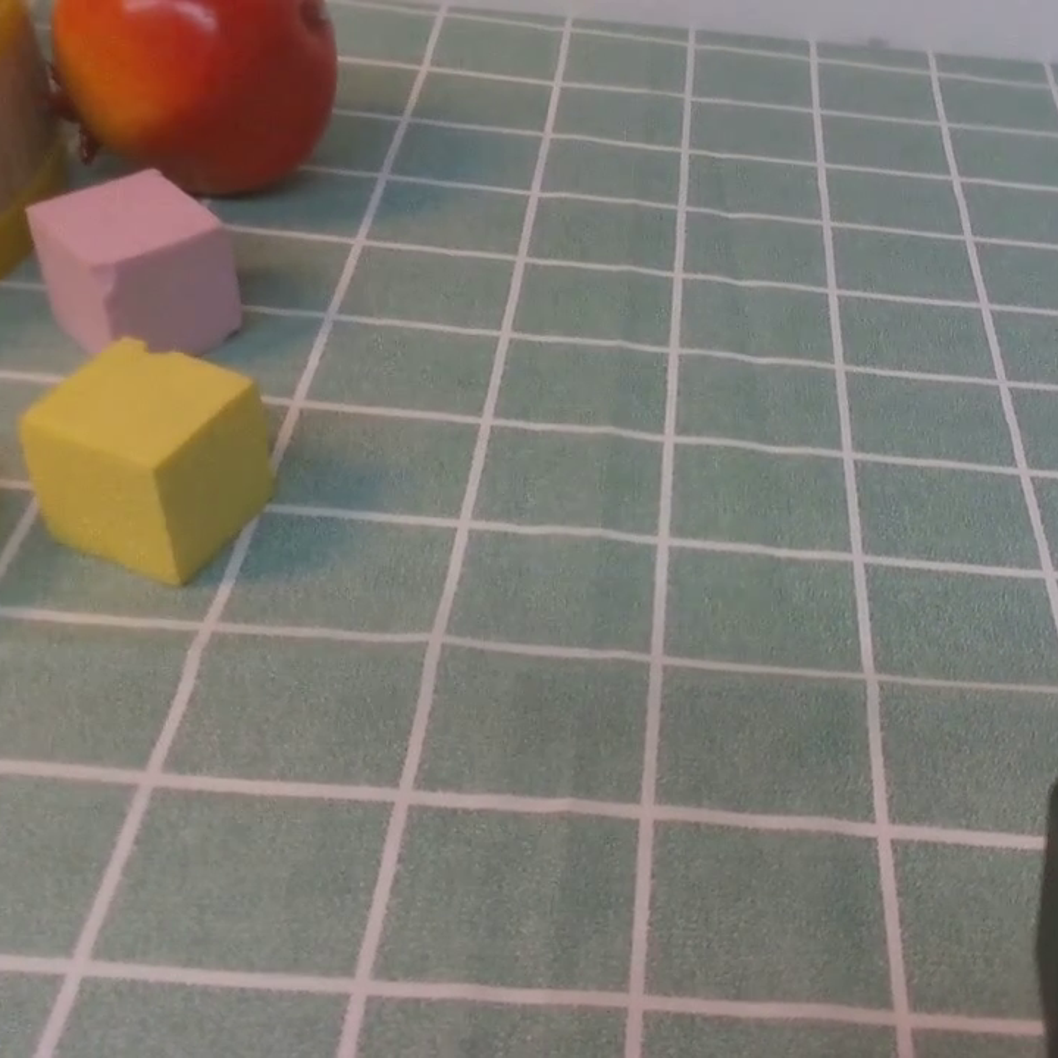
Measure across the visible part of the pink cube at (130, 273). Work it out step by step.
Actual span ≈ 4.9 cm
Endpoints: (49, 296), (229, 246)
Apparent span = √((229 - 49)² + (296 - 246)²) = 187 px
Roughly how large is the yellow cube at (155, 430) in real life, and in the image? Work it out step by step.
Actual span ≈ 4.8 cm
Endpoints: (106, 559), (185, 356)
Apparent span = √((185 - 106)² + (559 - 356)²) = 218 px
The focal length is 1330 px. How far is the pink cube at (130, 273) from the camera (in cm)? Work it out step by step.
Distance = focal length × actual span / apparent span = 1330 × 4.9 / 187 = 34.9 cm
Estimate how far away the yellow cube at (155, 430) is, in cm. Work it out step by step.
Distance = focal length × actual span / apparent span = 1330 × 4.8 / 218 = 29.3 cm
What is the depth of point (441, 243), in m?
0.41
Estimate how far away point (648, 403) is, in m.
0.36
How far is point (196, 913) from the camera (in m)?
0.24
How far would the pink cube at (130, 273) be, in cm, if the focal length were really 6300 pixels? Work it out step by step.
Distance = focal length × actual span / apparent span = 6300 × 4.9 / 187 = 165.1 cm
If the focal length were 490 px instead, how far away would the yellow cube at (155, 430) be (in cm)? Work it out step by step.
Distance = focal length × actual span / apparent span = 490 × 4.8 / 218 = 10.8 cm
